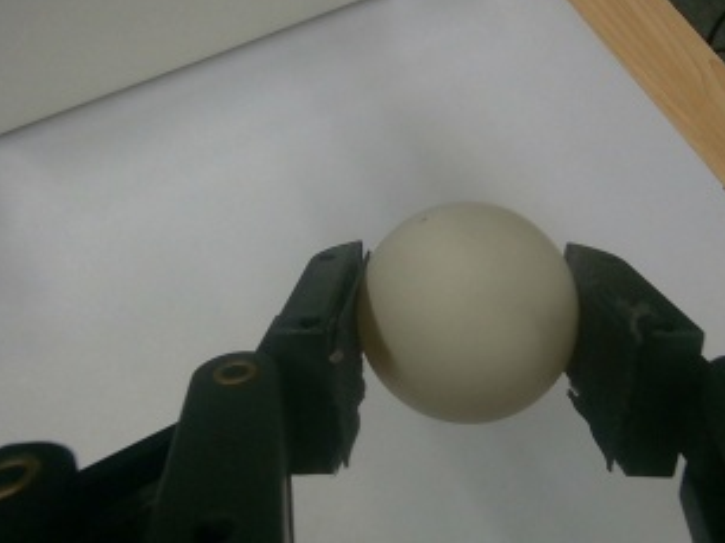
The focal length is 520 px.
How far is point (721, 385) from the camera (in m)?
0.07
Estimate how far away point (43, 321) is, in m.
0.24
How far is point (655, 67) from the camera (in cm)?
36.5
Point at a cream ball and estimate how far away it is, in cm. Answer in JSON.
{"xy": [467, 314], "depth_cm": 8.4}
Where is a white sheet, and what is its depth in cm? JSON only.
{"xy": [150, 245], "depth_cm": 25.8}
